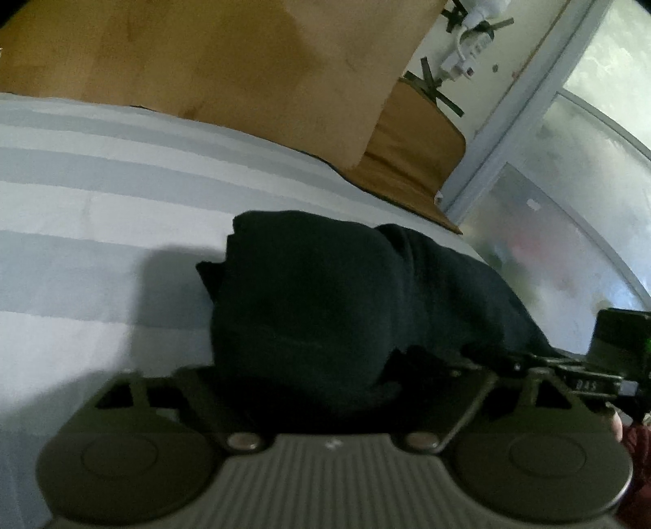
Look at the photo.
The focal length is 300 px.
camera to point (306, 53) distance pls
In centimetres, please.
About 45 centimetres from the camera.
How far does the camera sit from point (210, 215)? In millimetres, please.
Looks like 269 millimetres.
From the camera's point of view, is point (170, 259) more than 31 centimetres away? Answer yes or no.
no
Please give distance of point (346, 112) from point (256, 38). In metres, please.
About 0.24 metres apart.
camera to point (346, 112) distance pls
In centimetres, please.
56 centimetres or so.
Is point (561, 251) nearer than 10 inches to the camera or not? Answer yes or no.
no
